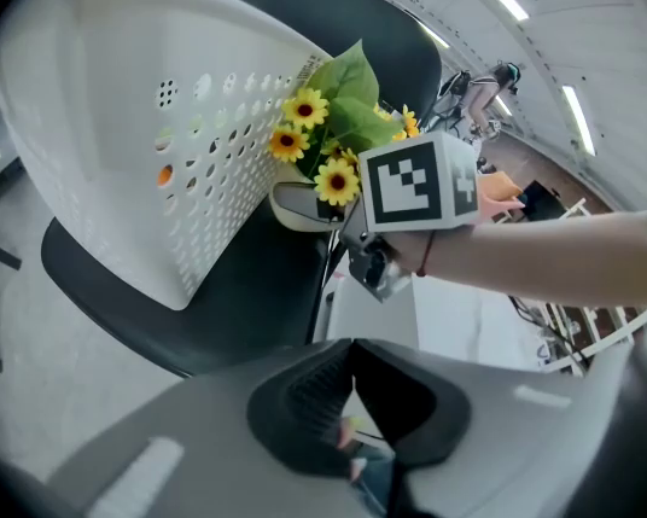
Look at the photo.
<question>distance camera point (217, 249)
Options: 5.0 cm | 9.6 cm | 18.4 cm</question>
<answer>18.4 cm</answer>
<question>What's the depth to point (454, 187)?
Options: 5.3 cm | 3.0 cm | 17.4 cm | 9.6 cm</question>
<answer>9.6 cm</answer>
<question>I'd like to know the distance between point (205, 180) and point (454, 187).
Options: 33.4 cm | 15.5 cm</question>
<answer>15.5 cm</answer>
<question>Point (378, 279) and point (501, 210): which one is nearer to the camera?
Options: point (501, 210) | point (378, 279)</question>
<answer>point (378, 279)</answer>
